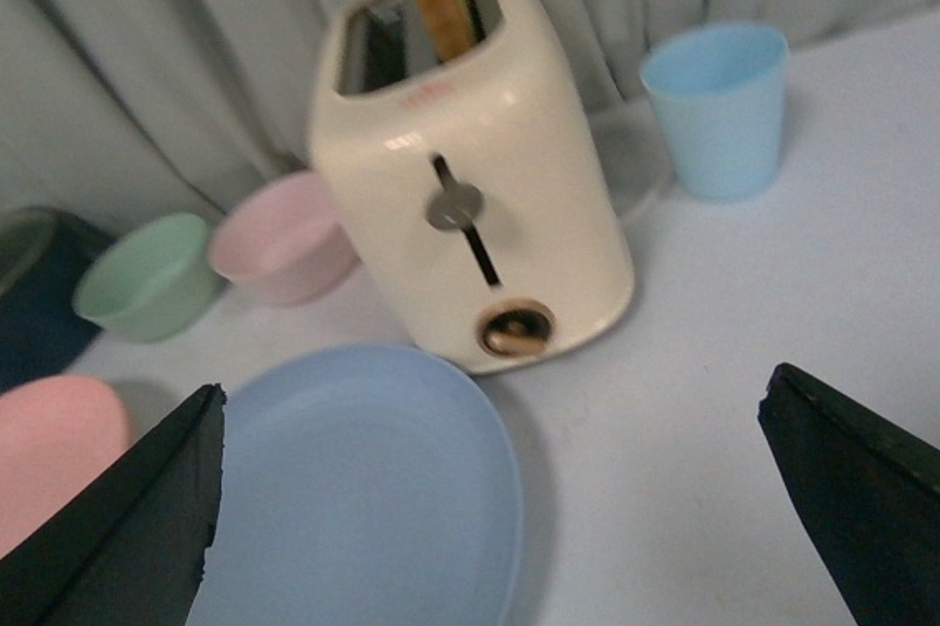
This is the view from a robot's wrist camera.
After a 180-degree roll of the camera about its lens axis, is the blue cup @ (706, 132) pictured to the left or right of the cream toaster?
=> left
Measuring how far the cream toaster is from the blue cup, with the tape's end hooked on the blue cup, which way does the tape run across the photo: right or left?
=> left
